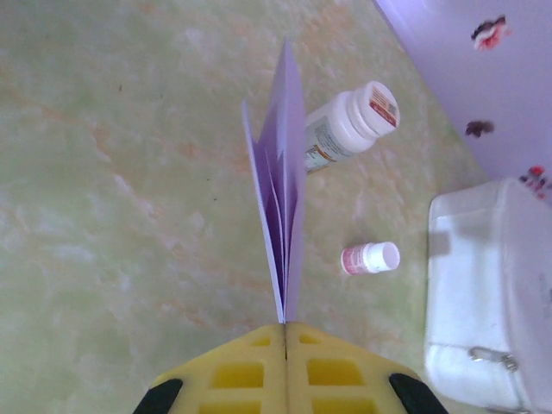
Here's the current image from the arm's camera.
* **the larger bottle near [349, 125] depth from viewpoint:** 25.1 centimeters
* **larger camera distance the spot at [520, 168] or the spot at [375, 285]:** the spot at [520, 168]
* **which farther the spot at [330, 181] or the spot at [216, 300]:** the spot at [330, 181]
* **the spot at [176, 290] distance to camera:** 23.9 centimeters
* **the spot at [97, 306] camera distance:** 20.9 centimeters
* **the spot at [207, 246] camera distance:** 26.0 centimeters
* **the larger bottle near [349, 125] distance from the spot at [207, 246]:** 14.2 centimeters
